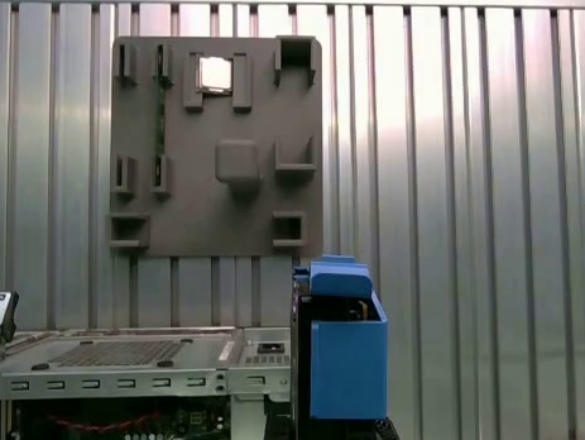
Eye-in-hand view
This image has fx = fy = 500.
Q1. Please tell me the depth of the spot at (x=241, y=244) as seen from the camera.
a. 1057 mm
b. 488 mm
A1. b.

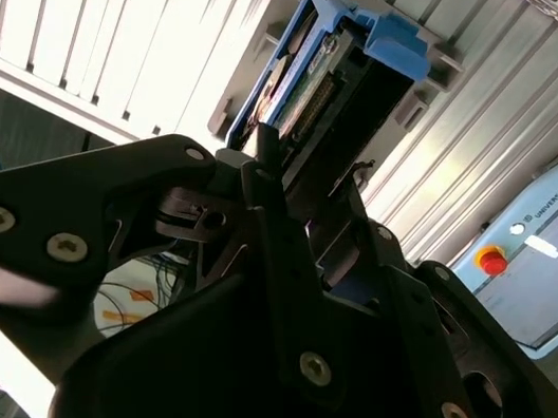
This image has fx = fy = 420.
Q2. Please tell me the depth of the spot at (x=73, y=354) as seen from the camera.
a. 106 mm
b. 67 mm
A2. b.

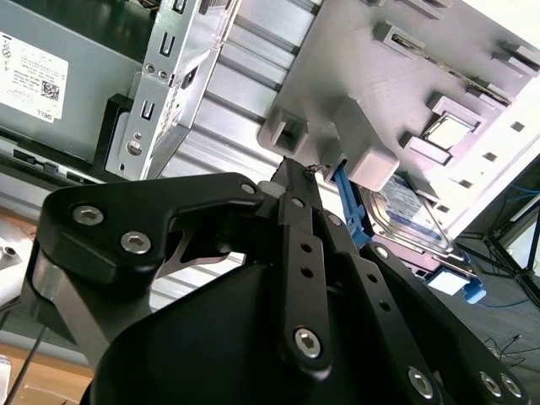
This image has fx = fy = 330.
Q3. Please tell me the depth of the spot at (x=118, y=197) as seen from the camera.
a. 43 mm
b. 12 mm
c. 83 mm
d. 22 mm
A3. c.

